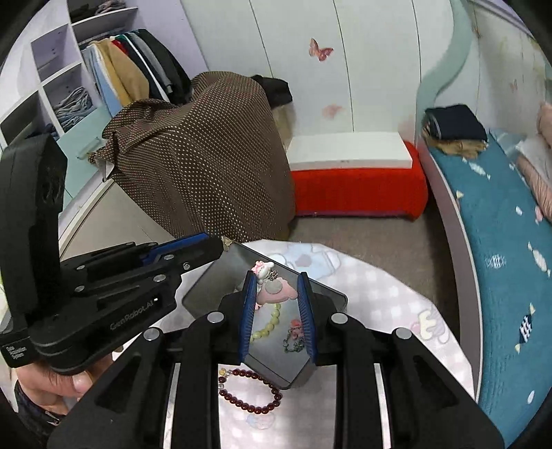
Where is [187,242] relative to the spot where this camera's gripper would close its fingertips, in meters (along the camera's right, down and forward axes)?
(-0.064, -0.024, 0.013)

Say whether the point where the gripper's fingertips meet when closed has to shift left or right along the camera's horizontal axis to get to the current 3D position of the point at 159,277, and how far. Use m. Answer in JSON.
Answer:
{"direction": "left", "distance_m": 0.057}

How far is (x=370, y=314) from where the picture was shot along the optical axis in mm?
202

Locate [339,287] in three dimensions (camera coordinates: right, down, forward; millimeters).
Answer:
(75, 73, 233)

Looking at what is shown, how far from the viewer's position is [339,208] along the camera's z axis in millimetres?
1083

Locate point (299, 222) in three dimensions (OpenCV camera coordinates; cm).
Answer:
(13.8, -1.6, 123.6)

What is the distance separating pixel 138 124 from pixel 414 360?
882mm

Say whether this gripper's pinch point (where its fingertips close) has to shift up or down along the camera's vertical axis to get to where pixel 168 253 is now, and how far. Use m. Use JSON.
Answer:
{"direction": "up", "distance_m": 0.019}

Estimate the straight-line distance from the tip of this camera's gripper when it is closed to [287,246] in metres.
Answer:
0.167

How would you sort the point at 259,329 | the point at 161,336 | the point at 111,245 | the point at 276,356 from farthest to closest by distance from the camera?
the point at 111,245 > the point at 259,329 > the point at 276,356 > the point at 161,336

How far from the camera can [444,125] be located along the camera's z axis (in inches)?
25.38

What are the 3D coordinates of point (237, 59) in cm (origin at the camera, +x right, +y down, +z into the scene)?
(-20.5, -88.2, 87.6)

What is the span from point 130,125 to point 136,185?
253mm

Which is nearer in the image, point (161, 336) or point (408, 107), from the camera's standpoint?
point (161, 336)

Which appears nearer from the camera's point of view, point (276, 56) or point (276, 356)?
point (276, 356)

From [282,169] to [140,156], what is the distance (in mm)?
583

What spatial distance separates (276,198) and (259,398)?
2.573 ft

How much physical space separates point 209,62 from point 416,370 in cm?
134.3

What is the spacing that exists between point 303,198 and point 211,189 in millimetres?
607

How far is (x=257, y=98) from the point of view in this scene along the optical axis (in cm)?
69.4

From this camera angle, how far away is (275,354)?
0.479 ft

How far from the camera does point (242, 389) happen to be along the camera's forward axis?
0.591 feet

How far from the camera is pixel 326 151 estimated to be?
0.997 metres

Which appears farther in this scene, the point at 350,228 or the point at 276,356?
the point at 350,228

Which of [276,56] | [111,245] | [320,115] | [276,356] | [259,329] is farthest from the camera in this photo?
[320,115]

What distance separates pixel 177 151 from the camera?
0.495 meters

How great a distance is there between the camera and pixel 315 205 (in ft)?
3.638
